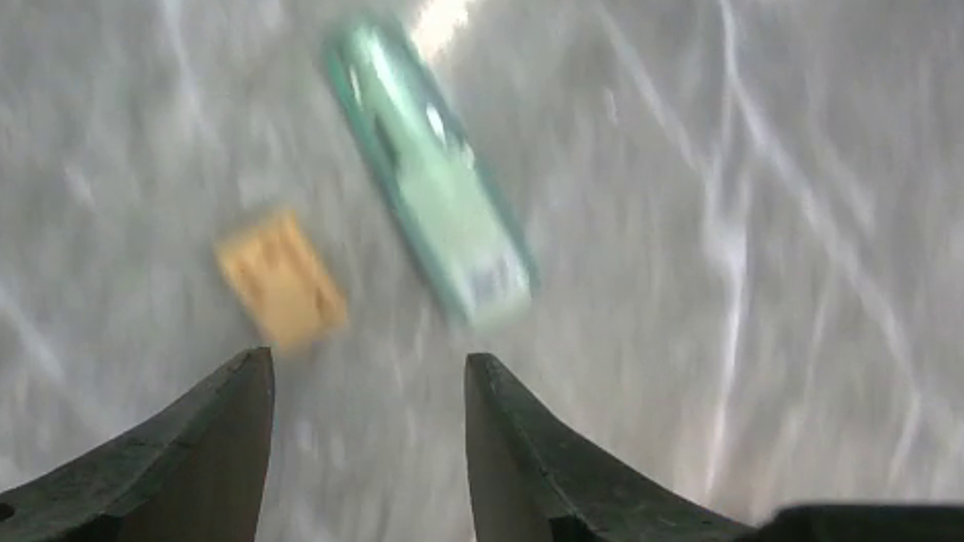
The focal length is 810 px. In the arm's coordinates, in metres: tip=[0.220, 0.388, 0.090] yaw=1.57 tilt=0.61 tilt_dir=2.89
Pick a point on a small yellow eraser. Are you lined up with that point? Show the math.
Small yellow eraser: at (277, 276)
Going straight down, the gripper lands at: (333, 273)
Gap right in the image ≈ -0.014 m
Gap up in the image ≈ 0.000 m
Image right, in the arm's axes = (cos(yaw), sin(yaw)) = (cos(1.57), sin(1.57)) = (0.001, 1.000)
Image up, in the arm's axes = (-sin(yaw), cos(yaw)) = (-1.000, 0.001)
Move = gap right × image right + gap up × image up = -0.014 × (0.001, 1.000) + 0.000 × (-1.000, 0.001) = (0.000, -0.014) m
Goal = tip + move = (0.220, 0.388) + (0.000, -0.014) = (0.220, 0.374) m
Distance to move = √(0.000² + (-0.014)²) = 0.014 m
Lined up (within 0.02 m)? 0.014 < 0.02, so yes
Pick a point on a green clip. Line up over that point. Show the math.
Green clip: at (431, 173)
Going straight down, the gripper lands at: (333, 273)
Gap right in the image ≈ 0.026 m
Gap up in the image ≈ 0.026 m
Image right, in the arm's axes = (cos(yaw), sin(yaw)) = (cos(1.57), sin(1.57)) = (0.001, 1.000)
Image up, in the arm's axes = (-sin(yaw), cos(yaw)) = (-1.000, 0.001)
Move = gap right × image right + gap up × image up = 0.026 × (0.001, 1.000) + 0.026 × (-1.000, 0.001) = (-0.026, 0.026) m
Goal = tip + move = (0.220, 0.388) + (-0.026, 0.026) = (0.194, 0.414) m
Distance to move = √((-0.026)² + 0.026²) = 0.037 m
Lined up before the move (within 0.02 m)? 0.037 ≥ 0.02, so no
